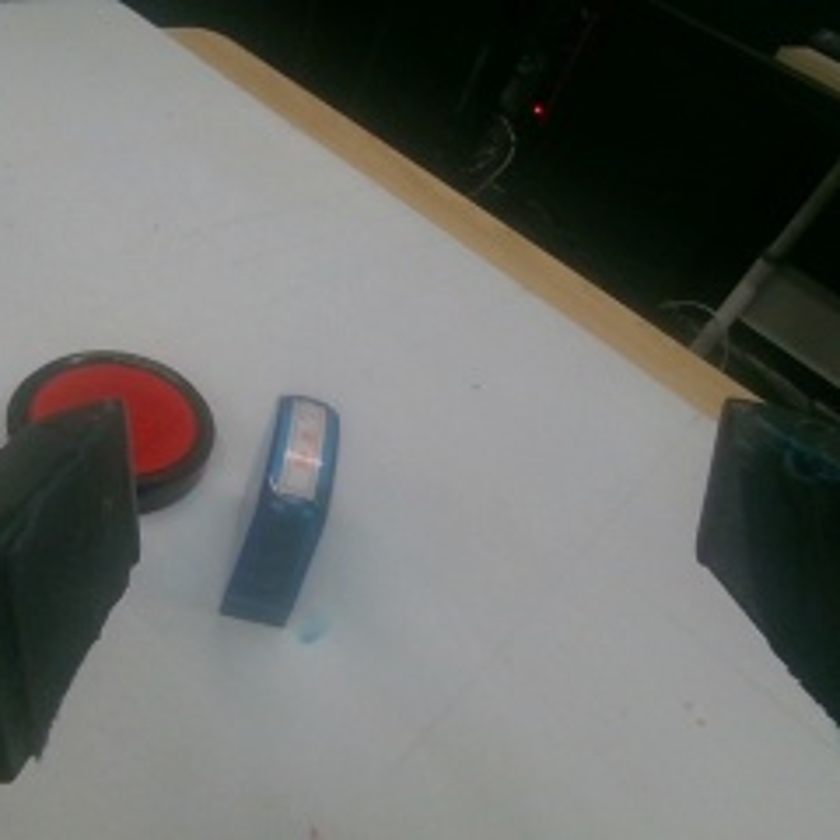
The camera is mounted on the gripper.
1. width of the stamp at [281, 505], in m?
0.019 m wide.
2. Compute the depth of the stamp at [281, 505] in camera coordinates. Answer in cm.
Close to 20.5 cm.
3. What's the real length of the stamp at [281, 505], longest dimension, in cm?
About 6.9 cm.
